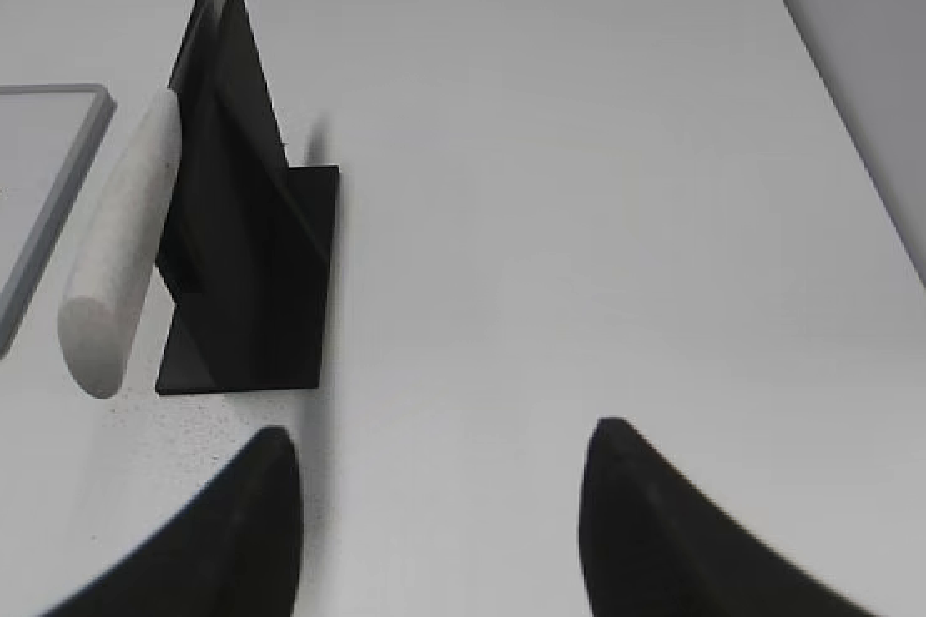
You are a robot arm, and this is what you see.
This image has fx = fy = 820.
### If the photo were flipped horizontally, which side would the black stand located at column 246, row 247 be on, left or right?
right

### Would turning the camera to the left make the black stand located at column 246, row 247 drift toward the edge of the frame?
no

